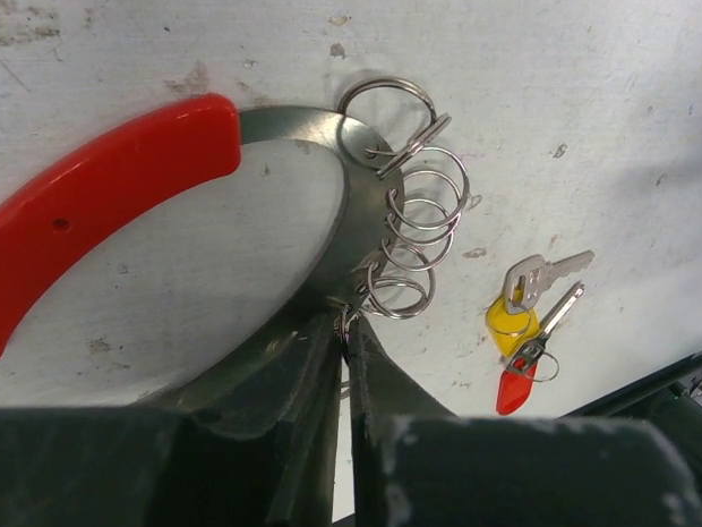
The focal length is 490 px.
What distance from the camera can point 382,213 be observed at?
140 mm

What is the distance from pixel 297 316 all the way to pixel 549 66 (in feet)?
0.34

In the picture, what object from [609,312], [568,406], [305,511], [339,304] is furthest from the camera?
[568,406]

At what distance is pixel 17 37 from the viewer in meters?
0.08

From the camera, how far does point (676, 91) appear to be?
0.18 m

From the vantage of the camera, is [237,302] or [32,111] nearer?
[32,111]

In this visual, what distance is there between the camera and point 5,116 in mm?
86

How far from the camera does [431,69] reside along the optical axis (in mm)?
124

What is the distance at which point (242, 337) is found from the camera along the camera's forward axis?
14.4 centimetres

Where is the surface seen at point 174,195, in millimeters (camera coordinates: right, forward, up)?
(-39, 110, 15)

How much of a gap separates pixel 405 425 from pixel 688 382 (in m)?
0.49

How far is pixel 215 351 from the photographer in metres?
0.14

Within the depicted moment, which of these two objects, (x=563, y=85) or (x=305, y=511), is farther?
(x=563, y=85)

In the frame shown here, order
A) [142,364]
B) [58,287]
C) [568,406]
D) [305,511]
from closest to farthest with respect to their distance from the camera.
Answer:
[305,511] < [58,287] < [142,364] < [568,406]

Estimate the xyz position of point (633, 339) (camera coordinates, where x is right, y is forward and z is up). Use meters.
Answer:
(0.181, 0.309, -0.049)

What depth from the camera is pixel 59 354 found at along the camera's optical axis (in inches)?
4.64

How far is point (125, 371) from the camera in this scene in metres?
0.13

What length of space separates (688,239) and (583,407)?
0.14 meters

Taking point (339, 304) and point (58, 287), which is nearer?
point (58, 287)

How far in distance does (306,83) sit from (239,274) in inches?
2.04

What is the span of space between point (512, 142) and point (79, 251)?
0.404 ft

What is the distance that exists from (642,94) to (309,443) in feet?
0.55

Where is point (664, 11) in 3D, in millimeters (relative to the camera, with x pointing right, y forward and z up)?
(99, 152, 79)
